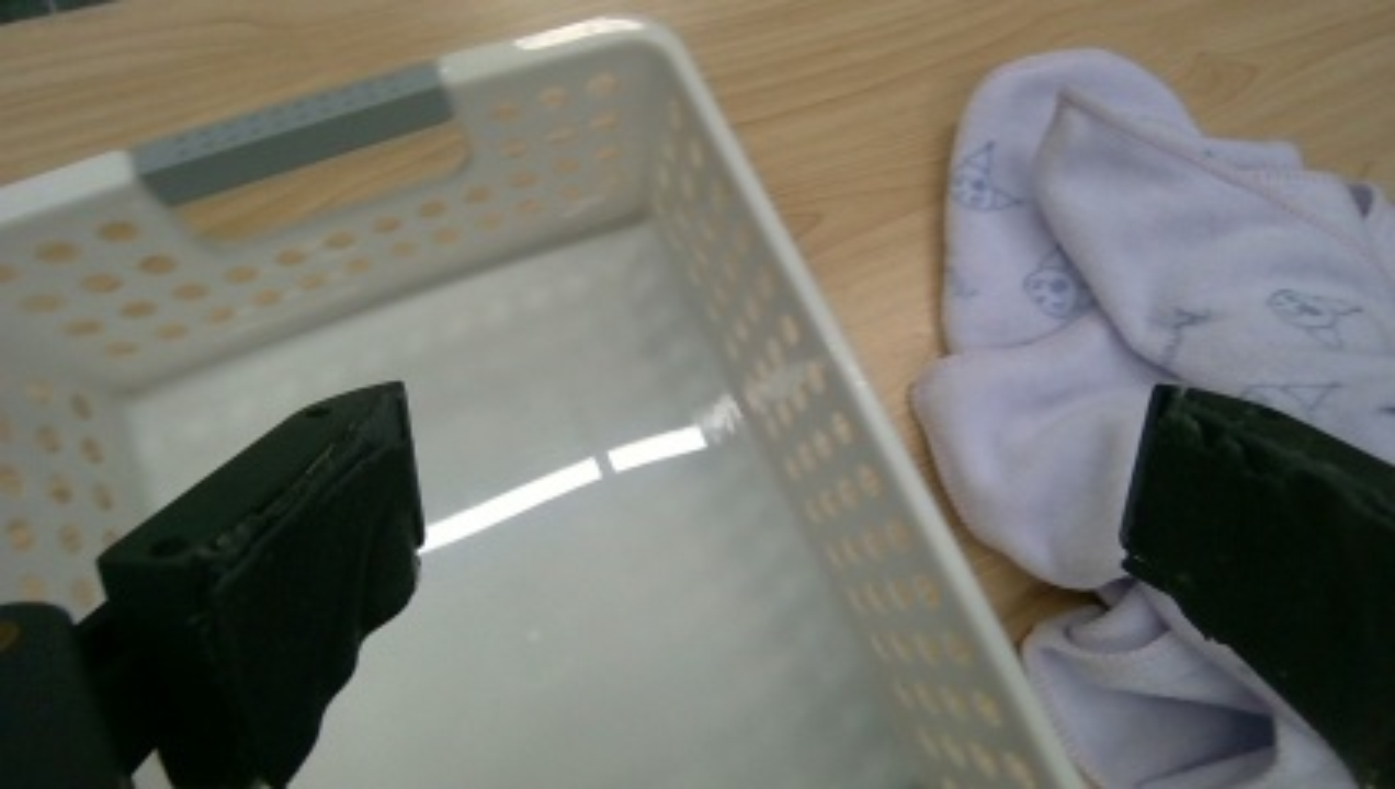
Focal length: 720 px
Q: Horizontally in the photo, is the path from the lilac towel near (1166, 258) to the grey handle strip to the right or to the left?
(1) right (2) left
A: 2
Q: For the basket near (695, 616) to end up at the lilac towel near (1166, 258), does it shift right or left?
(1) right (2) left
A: 1
